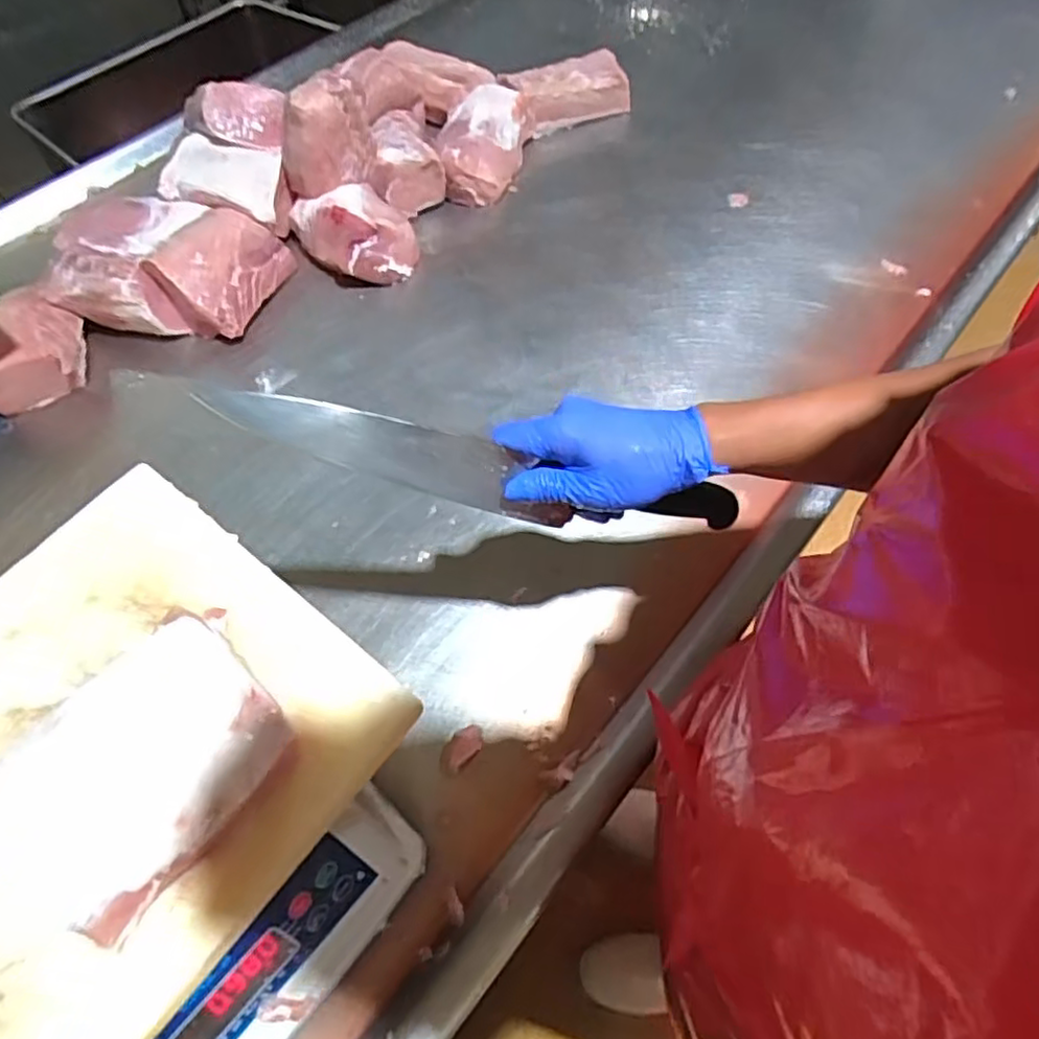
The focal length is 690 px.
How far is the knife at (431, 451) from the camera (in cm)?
46.6
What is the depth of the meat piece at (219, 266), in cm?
87.3
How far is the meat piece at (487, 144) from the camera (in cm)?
101.3
